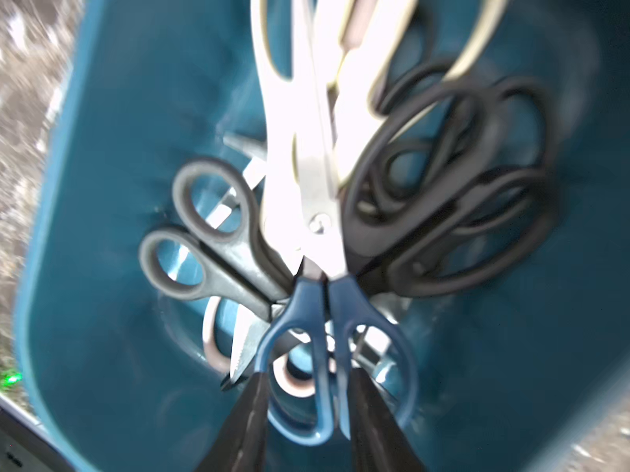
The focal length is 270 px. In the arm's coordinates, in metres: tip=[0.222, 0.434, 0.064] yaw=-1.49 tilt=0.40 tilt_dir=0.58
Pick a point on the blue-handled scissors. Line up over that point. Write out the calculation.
Blue-handled scissors: pixel (310, 301)
Going straight down, the gripper lands at: (304, 385)
Gap right in the image ≈ 0.001 m
Gap up in the image ≈ 0.029 m
Image right, in the arm's axes = (cos(yaw), sin(yaw)) = (cos(-1.49), sin(-1.49)) = (0.081, -0.997)
Image up, in the arm's axes = (-sin(yaw), cos(yaw)) = (0.997, 0.081)
Move = gap right × image right + gap up × image up = 0.001 × (0.081, -0.997) + 0.029 × (0.997, 0.081) = (0.029, 0.001) m
Target = tip + move = (0.222, 0.434) + (0.029, 0.001) = (0.251, 0.435) m
Length of the move = √(0.029² + 0.001²) = 0.029 m
Already lined up (within 0.02 m)? 0.029 ≥ 0.02, so no
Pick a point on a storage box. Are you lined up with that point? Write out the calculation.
Storage box: pixel (112, 164)
Going straight down, the gripper lands at: (304, 385)
Gap right in the image ≈ -0.071 m
Gap up in the image ≈ 0.075 m
Image right, in the arm's axes = (cos(yaw), sin(yaw)) = (cos(-1.49), sin(-1.49)) = (0.081, -0.997)
Image up, in the arm's axes = (-sin(yaw), cos(yaw)) = (0.997, 0.081)
Move = gap right × image right + gap up × image up = -0.071 × (0.081, -0.997) + 0.075 × (0.997, 0.081) = (0.069, 0.077) m
Target = tip + move = (0.222, 0.434) + (0.069, 0.077) = (0.291, 0.511) m
Length of the move = √(0.069² + 0.077²) = 0.103 m
Lined up (within 0.02 m)? 0.103 ≥ 0.02, so no
